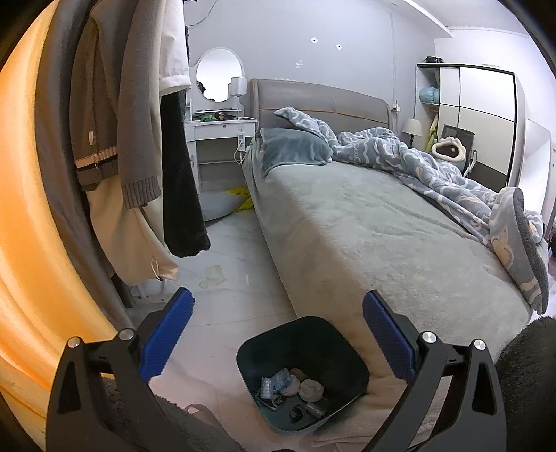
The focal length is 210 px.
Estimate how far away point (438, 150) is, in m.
1.644
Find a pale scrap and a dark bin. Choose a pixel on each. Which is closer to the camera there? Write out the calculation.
Pale scrap: at (213, 276), depth ≈ 96.4 cm
Dark bin: at (342, 342), depth ≈ 38.2 cm
Comparison: 38.2 < 96.4
Answer: dark bin
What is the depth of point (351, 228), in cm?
50.1
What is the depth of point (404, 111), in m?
2.058
